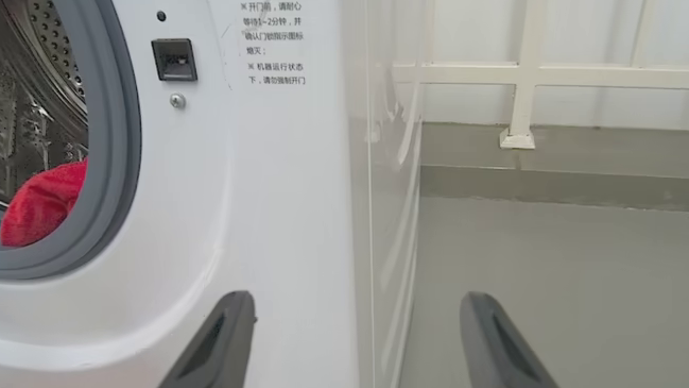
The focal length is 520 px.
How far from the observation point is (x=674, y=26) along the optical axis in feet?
3.737

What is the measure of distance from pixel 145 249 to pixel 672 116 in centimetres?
127.9

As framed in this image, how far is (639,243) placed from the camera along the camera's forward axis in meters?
0.955

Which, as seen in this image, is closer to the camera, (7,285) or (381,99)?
(381,99)

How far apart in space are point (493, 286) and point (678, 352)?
0.278 metres

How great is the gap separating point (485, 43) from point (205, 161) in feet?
3.329

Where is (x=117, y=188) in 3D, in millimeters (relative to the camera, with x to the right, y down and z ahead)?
(-148, -3, 338)

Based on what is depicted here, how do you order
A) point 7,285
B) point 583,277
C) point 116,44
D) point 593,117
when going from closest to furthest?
point 116,44 < point 7,285 < point 583,277 < point 593,117

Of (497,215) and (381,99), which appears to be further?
(497,215)

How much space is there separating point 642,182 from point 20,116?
3.557ft

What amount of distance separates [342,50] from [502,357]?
0.196 m

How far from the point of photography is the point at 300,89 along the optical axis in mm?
265

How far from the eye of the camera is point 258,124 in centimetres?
27.8

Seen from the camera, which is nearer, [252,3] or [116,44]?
[252,3]

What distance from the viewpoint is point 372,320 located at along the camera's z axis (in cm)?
36.8

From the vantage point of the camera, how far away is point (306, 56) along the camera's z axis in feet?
0.845

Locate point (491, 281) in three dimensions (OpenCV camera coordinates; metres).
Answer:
(0.246, 0.147, 0.870)

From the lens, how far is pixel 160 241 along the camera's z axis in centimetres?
35.2

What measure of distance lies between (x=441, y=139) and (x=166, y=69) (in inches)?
39.74

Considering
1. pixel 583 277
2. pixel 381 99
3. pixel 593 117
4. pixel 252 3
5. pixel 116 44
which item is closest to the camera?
pixel 252 3

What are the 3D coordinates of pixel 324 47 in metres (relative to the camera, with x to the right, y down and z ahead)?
(-0.010, -0.068, 0.254)

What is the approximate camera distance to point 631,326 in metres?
0.755

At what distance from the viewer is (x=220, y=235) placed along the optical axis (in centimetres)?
32.1
